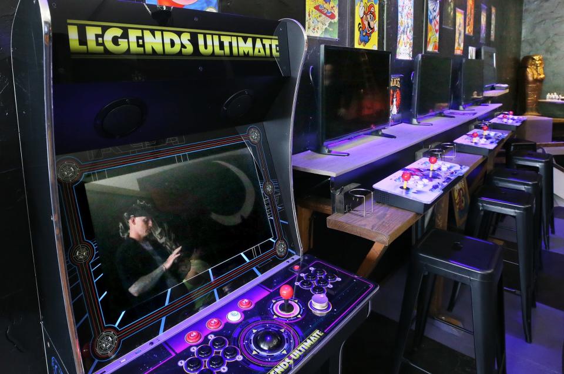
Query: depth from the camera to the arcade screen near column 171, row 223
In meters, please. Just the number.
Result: 1.257
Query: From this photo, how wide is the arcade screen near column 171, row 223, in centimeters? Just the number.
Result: 46.7
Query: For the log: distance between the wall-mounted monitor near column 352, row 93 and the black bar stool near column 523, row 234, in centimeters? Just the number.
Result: 95.3
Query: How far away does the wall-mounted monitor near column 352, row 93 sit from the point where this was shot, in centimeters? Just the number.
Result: 204.4
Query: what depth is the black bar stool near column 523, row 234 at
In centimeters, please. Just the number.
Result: 207.4
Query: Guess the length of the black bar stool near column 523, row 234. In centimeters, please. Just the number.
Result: 69.4
